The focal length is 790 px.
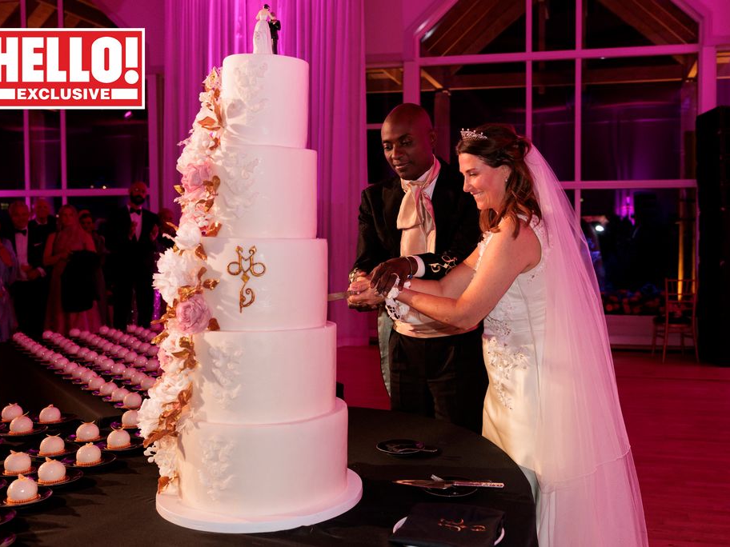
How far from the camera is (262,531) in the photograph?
1532 millimetres

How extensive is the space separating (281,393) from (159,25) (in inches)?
350

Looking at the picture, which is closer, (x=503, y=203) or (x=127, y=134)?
(x=503, y=203)

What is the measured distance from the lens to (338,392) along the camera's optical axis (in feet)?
11.7

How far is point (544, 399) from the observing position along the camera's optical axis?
7.19 ft

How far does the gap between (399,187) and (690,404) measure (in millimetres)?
3688

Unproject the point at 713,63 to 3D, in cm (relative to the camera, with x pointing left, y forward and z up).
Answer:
(-362, 825, 218)

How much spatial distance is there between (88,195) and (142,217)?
3081 mm

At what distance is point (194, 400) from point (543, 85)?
8.13 m

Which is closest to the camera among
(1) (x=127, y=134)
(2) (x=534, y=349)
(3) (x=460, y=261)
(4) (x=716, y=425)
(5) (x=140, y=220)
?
(2) (x=534, y=349)

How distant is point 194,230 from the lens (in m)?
1.60

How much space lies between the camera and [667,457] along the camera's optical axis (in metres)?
4.41

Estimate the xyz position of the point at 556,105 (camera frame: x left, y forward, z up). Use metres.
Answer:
(-2.19, 9.07, 1.93)

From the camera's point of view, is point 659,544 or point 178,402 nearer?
point 178,402

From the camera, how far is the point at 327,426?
5.52 ft

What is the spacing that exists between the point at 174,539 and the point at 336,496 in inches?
13.9

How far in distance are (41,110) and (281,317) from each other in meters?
9.94

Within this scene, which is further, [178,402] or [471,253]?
[471,253]

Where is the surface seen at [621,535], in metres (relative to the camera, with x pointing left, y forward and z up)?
(-0.69, 2.14, -0.71)

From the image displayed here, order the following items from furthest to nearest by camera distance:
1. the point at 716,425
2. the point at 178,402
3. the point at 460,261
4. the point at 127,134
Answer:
the point at 127,134 > the point at 716,425 > the point at 460,261 > the point at 178,402

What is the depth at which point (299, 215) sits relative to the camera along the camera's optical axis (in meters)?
1.71

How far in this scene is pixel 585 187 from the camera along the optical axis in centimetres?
887

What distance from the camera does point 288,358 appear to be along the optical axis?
5.38 ft
